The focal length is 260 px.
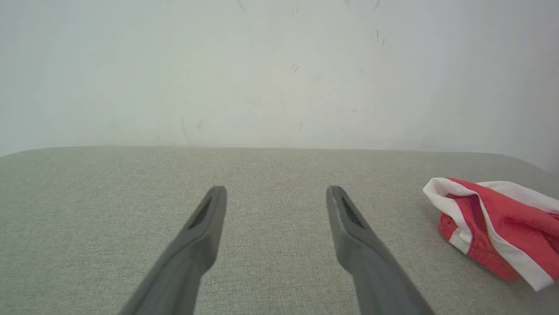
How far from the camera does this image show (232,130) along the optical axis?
594 millimetres

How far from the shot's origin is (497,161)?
1.645 feet

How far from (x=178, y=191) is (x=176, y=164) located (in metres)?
0.08

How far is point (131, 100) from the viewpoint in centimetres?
53.4

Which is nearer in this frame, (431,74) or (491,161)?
(491,161)

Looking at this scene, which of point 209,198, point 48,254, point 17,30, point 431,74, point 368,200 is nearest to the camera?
point 209,198

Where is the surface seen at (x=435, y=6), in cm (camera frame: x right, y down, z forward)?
(31.6, -30.7, 52.0)

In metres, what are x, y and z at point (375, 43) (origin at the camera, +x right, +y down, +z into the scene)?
(0.199, -0.237, 0.541)

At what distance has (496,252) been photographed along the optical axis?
0.713ft

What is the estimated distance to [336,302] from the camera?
0.20m

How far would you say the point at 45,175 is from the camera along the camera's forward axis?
0.33 m

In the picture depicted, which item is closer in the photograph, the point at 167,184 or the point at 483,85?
the point at 167,184

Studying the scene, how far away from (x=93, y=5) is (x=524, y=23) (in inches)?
34.70

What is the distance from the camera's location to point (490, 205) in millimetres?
227

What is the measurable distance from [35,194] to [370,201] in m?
0.41

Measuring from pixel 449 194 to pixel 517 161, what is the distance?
1.340ft

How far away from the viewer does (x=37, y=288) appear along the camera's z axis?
192 millimetres

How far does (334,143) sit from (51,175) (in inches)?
21.30

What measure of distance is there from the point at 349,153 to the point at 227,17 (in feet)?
1.10

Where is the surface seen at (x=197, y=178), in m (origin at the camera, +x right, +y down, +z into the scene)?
(-0.108, 0.028, 0.342)

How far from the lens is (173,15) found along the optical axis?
0.47 m

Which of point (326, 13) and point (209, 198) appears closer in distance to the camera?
point (209, 198)

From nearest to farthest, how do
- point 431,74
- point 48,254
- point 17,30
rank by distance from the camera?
point 48,254, point 17,30, point 431,74
